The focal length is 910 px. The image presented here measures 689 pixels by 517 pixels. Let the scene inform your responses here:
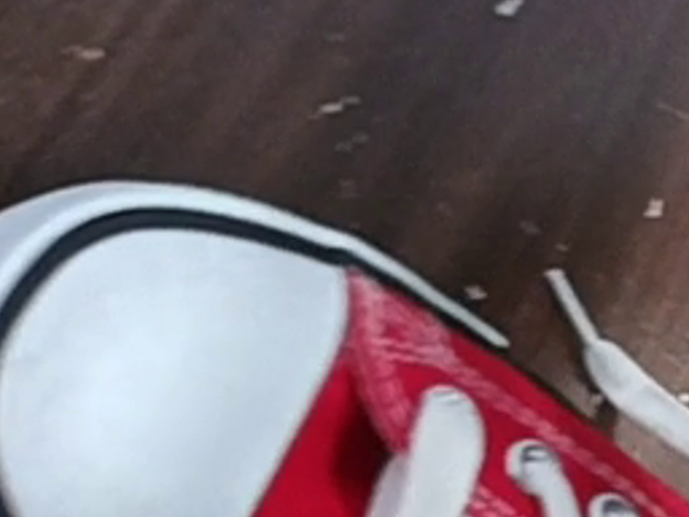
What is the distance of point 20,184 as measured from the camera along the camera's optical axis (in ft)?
0.517

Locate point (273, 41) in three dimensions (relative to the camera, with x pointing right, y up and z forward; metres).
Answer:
(-0.016, 0.045, 0.187)

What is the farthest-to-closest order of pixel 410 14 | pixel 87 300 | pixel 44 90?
1. pixel 410 14
2. pixel 44 90
3. pixel 87 300

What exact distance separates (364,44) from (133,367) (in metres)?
0.107

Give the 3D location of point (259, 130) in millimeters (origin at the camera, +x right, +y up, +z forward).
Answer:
(-17, 25, 181)

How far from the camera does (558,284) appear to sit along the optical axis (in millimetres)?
205

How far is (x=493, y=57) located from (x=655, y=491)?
4.52 inches

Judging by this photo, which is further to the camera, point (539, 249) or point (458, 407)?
point (539, 249)

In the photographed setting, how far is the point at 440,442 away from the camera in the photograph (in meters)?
0.128

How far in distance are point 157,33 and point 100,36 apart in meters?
0.012

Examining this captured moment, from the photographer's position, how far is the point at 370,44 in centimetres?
19.9

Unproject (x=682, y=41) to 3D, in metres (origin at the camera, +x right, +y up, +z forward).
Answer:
(0.099, 0.063, 0.248)

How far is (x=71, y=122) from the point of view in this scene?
165 mm

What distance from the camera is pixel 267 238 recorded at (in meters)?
0.129

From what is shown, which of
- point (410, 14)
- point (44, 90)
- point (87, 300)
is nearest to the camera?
point (87, 300)

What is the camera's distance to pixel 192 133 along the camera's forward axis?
175mm

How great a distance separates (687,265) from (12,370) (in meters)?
0.176

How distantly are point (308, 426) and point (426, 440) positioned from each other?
1.7 centimetres

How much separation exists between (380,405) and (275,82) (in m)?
0.083

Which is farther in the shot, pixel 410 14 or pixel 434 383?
pixel 410 14

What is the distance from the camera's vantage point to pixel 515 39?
0.218m

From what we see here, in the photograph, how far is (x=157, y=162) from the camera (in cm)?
17.0

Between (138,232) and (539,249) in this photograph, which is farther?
(539,249)
